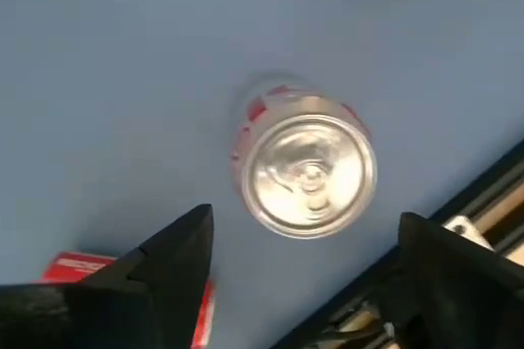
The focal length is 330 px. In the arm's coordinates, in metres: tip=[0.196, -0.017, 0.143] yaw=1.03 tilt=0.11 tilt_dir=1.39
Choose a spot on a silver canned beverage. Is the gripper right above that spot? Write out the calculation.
Silver canned beverage: at (302, 155)
Where the gripper would land: (300, 204)
Error right in the picture ~ 0.000 m
Error up in the picture ~ 0.019 m
Picture right, in the arm's axes = (cos(yaw), sin(yaw)) = (cos(1.03), sin(1.03)) = (0.515, 0.857)
Picture up, in the arm's axes = (-sin(yaw), cos(yaw)) = (-0.857, 0.515)
Move = error right * picture right + error up * picture up = 0.000 * (0.515, 0.857) + 0.019 * (-0.857, 0.515) = (-0.016, 0.010) m
Goal = tip + move = (0.196, -0.017) + (-0.016, 0.010) = (0.180, -0.007) m
Length of the move = sqrt((-0.016)**2 + 0.010**2) = 0.019 m
Lined up (within 0.02 m)? 0.019 < 0.02, so yes
